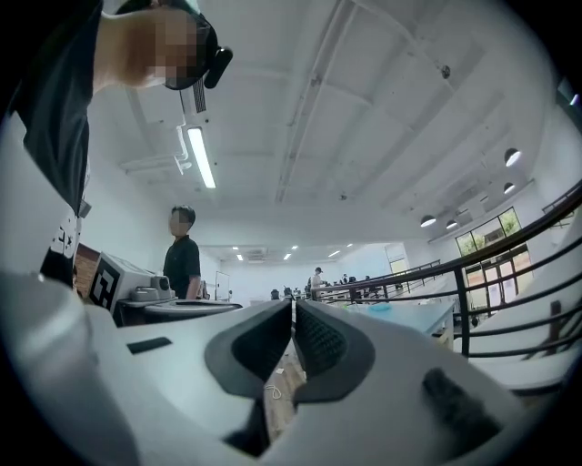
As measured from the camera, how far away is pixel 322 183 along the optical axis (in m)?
3.775

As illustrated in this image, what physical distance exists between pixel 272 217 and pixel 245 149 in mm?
1871

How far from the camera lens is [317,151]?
2.790 metres

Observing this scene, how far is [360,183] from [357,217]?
3.896 feet

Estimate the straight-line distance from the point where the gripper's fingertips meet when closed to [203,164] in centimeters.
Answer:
255.0

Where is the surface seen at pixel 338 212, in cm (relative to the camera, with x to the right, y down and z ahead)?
(155.1, -69.0, 437.4)

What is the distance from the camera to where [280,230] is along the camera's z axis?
3711 mm

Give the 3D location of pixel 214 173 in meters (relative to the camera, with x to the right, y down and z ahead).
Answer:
(-1.752, -1.363, 2.748)

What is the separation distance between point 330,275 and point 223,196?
505.7 cm

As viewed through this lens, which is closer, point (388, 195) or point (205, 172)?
point (205, 172)

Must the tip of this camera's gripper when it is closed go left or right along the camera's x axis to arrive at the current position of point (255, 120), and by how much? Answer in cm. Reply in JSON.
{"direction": "left", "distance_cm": 61.0}

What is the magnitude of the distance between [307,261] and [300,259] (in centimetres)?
43.6

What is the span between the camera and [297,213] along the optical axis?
13.124 ft

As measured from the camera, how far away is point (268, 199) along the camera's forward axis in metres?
3.896

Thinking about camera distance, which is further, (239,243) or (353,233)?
(353,233)

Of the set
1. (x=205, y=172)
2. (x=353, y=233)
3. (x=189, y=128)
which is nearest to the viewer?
(x=189, y=128)

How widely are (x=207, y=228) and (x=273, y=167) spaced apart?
2257mm

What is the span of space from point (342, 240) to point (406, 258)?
3.336 meters

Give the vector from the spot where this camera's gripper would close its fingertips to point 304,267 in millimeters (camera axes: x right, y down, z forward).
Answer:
(573, 1453, 5954)

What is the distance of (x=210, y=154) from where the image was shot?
90.99 inches

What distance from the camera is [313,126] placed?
7.351 feet

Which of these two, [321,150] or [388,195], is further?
[388,195]

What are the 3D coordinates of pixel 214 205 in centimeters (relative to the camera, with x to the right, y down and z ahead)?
(-212.9, -77.9, 347.4)

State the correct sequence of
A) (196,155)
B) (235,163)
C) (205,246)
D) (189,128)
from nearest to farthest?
(189,128)
(196,155)
(235,163)
(205,246)

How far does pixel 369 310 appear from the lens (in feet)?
3.532

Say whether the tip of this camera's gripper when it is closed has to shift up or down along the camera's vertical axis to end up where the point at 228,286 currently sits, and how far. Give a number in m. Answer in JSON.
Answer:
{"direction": "down", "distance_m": 1.962}

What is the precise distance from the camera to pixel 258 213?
3719 mm
